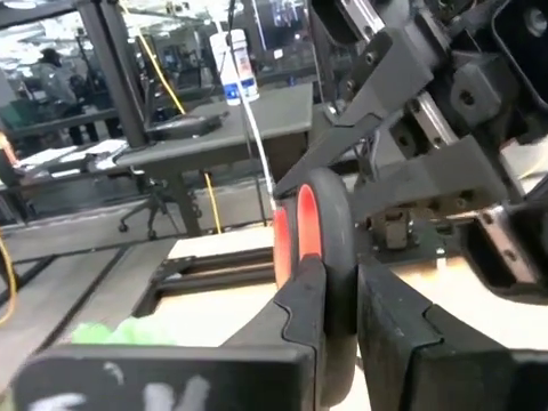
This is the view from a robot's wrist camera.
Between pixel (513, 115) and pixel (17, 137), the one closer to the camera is pixel (513, 115).
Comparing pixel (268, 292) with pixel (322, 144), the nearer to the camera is pixel (322, 144).
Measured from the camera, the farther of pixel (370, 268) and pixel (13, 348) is pixel (13, 348).
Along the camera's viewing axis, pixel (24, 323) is 216 cm out.
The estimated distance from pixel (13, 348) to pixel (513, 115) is 245 cm.
